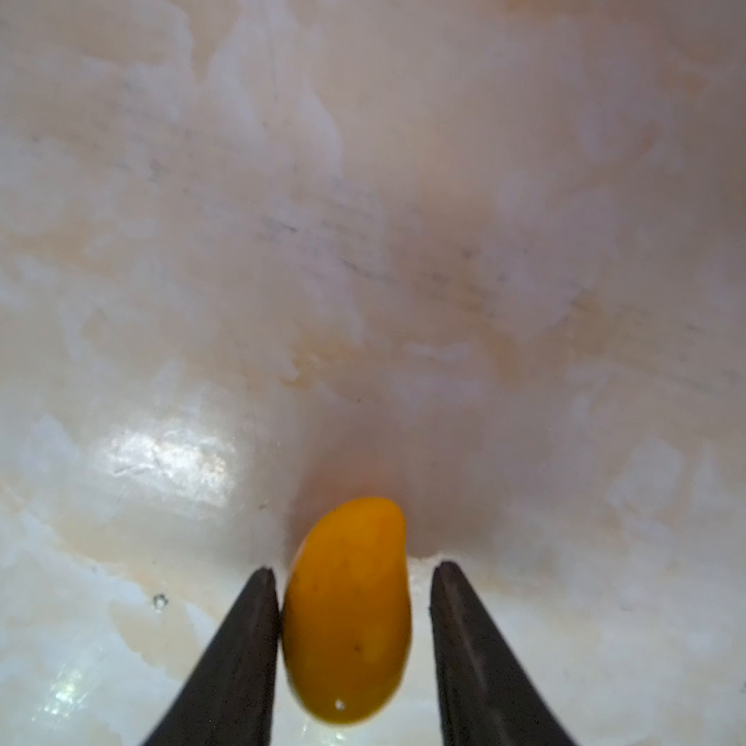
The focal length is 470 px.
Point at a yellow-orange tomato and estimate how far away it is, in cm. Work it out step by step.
Pixel: (347, 597)
Edges: (283, 610), (410, 610)
Size in pixels = 410 - 283 = 127 px
True size ≈ 2.3 cm
Distance = focal length · true size / size in pixels = 470 · 2.3 / 127 = 8.5 cm
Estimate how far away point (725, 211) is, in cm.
9.2
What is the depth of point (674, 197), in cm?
9.1
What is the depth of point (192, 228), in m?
0.09
